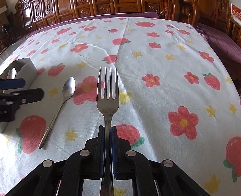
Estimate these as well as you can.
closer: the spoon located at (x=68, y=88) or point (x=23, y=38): The spoon located at (x=68, y=88).
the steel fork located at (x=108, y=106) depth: 0.139 m.
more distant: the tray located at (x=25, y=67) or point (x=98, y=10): Point (x=98, y=10).
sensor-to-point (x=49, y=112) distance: 0.191 m.
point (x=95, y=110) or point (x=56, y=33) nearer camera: Point (x=95, y=110).
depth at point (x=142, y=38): 0.331 m.
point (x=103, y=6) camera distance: 0.940 m.
